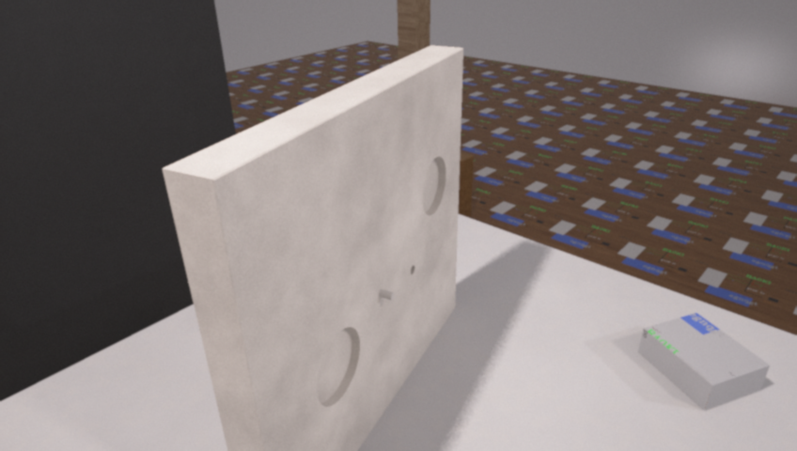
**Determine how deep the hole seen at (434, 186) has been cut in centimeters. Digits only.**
0.5

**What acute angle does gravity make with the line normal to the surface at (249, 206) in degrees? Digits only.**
90

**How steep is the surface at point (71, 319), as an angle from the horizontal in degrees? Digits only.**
90

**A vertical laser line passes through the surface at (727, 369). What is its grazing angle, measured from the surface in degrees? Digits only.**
90

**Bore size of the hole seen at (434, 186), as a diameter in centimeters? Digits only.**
3.6

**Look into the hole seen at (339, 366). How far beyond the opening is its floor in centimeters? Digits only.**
0.5

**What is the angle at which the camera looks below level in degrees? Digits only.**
28

